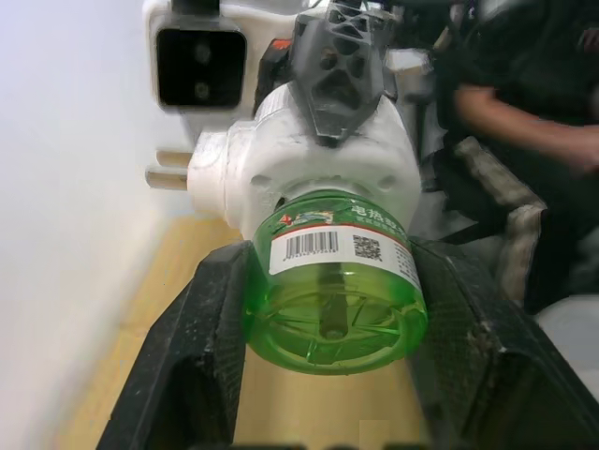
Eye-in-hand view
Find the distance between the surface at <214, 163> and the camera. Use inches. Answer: About 4.7in from the camera.
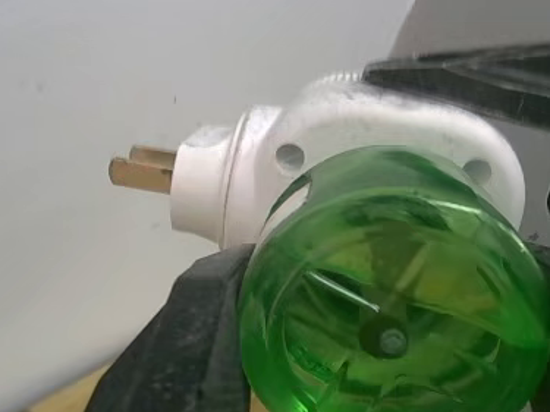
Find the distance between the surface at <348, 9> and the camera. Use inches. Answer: About 19.3in from the camera.
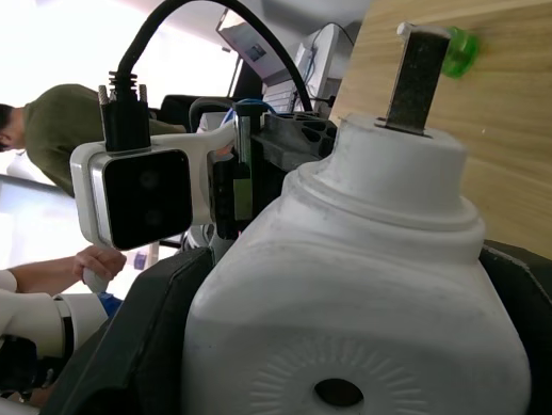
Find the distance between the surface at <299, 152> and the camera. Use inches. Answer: About 6.1in from the camera.
